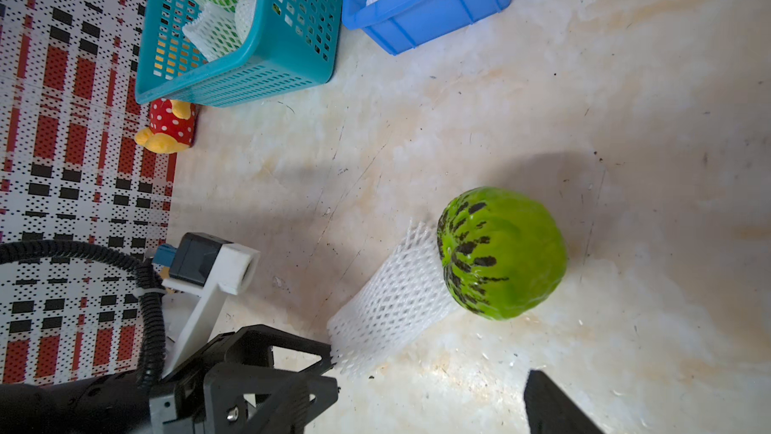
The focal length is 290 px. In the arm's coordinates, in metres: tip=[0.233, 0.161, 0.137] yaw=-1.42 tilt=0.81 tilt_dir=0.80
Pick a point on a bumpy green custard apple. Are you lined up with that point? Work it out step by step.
Bumpy green custard apple: pixel (499, 240)
Where the gripper would land if it went straight down: (511, 334)
Error right in the image ≈ 0.014 m, ignoring height (the point only appears left of the landing spot because of the viewpoint)
Error up in the image ≈ 0.054 m
Image right, in the arm's axes = (cos(yaw), sin(yaw)) = (cos(-1.42), sin(-1.42)) = (0.150, -0.989)
Image up, in the arm's axes = (-sin(yaw), cos(yaw)) = (0.989, 0.150)
Move = error right × image right + error up × image up = 0.014 × (0.150, -0.989) + 0.054 × (0.989, 0.150) = (0.056, -0.006) m
New position = tip + move = (0.233, 0.161) + (0.056, -0.006) = (0.289, 0.155) m
Length of the move = √(0.056² + (-0.006)²) = 0.056 m
Lined up (within 0.02 m)? 0.056 ≥ 0.02, so no
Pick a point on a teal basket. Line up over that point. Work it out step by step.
Teal basket: pixel (284, 59)
Where the gripper would land if it went straight down: (511, 334)
Error right in the image ≈ -0.185 m
Error up in the image ≈ 0.231 m
Image right, in the arm's axes = (cos(yaw), sin(yaw)) = (cos(-1.42), sin(-1.42)) = (0.150, -0.989)
Image up, in the arm's axes = (-sin(yaw), cos(yaw)) = (0.989, 0.150)
Move = error right × image right + error up × image up = -0.185 × (0.150, -0.989) + 0.231 × (0.989, 0.150) = (0.201, 0.218) m
New position = tip + move = (0.233, 0.161) + (0.201, 0.218) = (0.434, 0.379) m
Length of the move = √(0.201² + 0.218²) = 0.297 m
Lined up to begin with (within 0.02 m)? 0.297 ≥ 0.02, so no
